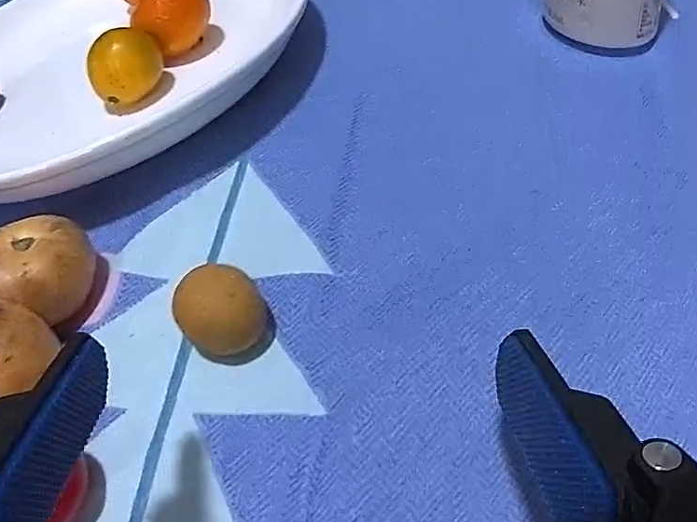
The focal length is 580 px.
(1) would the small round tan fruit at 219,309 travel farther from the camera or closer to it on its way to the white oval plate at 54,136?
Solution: farther
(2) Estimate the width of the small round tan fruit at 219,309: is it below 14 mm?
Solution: no
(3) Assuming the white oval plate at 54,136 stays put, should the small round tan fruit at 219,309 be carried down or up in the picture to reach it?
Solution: up
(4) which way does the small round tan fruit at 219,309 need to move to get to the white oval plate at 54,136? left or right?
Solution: left
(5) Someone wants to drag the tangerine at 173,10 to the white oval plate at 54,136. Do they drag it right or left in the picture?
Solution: left
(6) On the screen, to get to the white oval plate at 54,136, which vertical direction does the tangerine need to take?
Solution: down
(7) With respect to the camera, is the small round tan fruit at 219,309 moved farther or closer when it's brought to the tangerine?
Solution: farther
